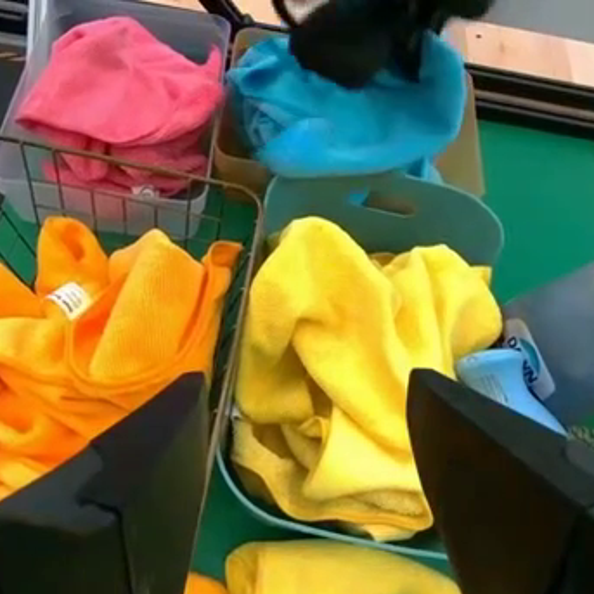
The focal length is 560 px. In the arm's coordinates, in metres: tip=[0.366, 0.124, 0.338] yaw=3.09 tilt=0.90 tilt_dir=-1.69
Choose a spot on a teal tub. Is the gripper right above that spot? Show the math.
Teal tub: at (451, 206)
Where the gripper would land: (222, 579)
Error right in the picture ≈ 0.170 m
Error up in the picture ≈ 0.265 m
Picture right, in the arm's axes = (cos(yaw), sin(yaw)) = (cos(3.09), sin(3.09)) = (-0.999, 0.052)
Picture up, in the arm's axes = (-sin(yaw), cos(yaw)) = (-0.052, -0.999)
Move = error right × picture right + error up × picture up = 0.170 × (-0.999, 0.052) + 0.265 × (-0.052, -0.999) = (-0.184, -0.256) m
Target = tip + move = (0.366, 0.124) + (-0.184, -0.256) = (0.182, -0.132) m
Length of the move = √((-0.184)² + (-0.256)²) = 0.315 m
Lined up (within 0.02 m)? 0.315 ≥ 0.02, so no
